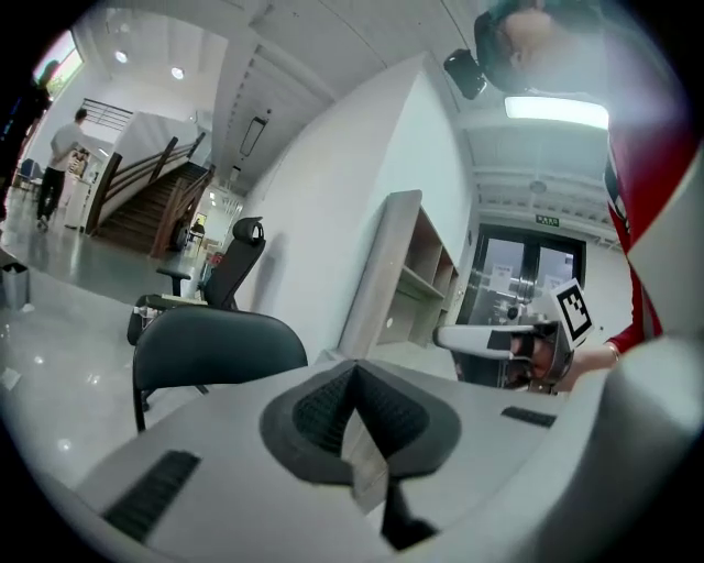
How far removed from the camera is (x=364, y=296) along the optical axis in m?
0.529

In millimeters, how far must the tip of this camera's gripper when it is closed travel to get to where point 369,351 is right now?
389

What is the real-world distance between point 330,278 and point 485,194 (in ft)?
9.462

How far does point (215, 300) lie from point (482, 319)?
3281 millimetres

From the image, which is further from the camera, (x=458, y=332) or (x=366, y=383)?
(x=458, y=332)

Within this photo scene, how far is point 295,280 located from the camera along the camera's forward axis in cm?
71.0

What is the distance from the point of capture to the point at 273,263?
95.6 centimetres

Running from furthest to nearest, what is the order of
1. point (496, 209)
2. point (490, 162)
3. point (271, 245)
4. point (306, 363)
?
point (496, 209), point (490, 162), point (271, 245), point (306, 363)

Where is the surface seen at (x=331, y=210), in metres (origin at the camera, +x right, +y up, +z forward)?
(-0.087, 0.290, 0.650)

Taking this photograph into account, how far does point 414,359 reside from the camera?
682mm

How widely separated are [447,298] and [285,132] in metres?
3.148

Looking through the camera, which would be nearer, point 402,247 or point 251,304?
point 402,247

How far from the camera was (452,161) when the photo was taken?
97.1cm

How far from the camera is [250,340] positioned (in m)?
0.352

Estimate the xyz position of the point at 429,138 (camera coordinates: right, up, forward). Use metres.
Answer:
(0.421, 0.785, 0.691)

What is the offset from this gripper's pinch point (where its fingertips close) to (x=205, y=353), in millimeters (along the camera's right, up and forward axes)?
(-331, -106, 164)

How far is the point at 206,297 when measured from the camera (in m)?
0.849

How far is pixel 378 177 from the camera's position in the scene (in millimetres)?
512

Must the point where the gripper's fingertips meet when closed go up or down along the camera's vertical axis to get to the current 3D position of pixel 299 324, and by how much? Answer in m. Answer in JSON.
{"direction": "down", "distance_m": 0.120}

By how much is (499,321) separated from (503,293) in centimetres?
46.0

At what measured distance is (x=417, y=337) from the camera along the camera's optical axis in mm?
941

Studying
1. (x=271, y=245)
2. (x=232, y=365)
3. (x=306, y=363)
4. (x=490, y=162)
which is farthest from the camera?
(x=490, y=162)

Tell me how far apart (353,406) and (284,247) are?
93.0 cm

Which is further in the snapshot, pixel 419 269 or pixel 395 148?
pixel 419 269

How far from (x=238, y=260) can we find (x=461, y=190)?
1.801m

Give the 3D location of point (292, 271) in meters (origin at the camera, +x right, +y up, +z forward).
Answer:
(-0.288, 0.046, 0.758)

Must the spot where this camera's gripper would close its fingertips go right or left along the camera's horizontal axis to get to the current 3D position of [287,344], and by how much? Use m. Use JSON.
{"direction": "left", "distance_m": 0.185}
